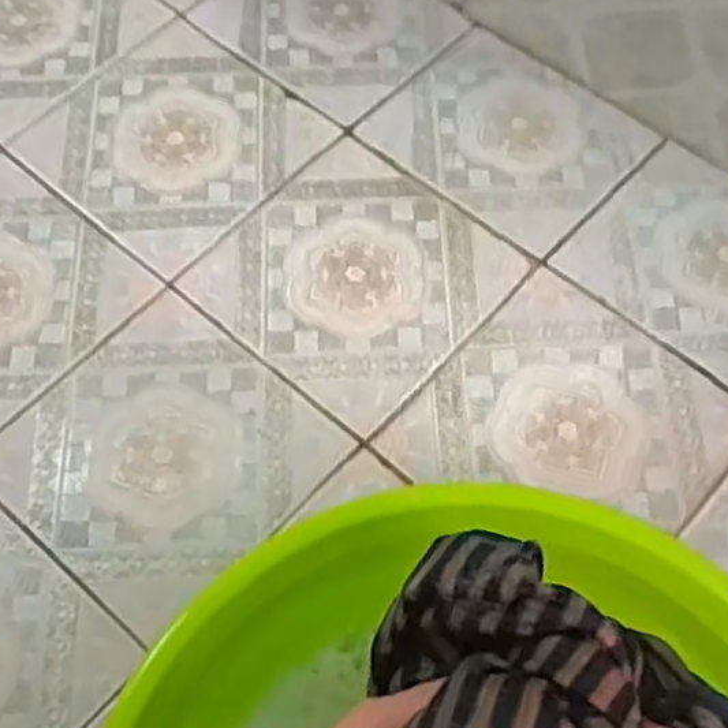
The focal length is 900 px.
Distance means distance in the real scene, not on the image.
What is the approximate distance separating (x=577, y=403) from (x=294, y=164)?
30.9 cm

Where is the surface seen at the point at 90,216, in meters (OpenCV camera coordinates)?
(-0.220, -0.116, 0.750)

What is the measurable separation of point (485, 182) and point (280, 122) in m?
0.183

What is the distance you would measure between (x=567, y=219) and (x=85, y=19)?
47.7 cm

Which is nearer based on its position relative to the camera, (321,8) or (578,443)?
(578,443)

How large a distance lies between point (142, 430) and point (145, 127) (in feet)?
0.939

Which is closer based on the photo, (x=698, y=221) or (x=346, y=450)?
(x=346, y=450)

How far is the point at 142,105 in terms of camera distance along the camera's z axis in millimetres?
806

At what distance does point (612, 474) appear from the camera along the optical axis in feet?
2.038

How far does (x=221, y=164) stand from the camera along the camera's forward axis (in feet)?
2.546

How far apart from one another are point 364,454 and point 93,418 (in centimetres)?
19.8

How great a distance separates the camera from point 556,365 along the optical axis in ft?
2.190

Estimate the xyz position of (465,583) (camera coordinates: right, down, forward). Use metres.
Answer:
(0.034, 0.074, 0.297)

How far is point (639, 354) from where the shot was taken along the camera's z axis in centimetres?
66.8

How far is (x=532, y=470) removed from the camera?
2.053 feet

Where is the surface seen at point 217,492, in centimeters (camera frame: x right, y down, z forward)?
(-10.2, 9.1, 62.4)

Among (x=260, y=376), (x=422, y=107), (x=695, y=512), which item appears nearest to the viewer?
(x=695, y=512)

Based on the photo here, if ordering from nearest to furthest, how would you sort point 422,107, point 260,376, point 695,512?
point 695,512 < point 260,376 < point 422,107

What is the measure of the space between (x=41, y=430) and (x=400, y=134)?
37.9 cm

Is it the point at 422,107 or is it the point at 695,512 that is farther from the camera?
the point at 422,107

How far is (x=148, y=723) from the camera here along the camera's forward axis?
41.8cm

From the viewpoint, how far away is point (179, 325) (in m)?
0.694

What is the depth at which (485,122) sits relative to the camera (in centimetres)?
79.1
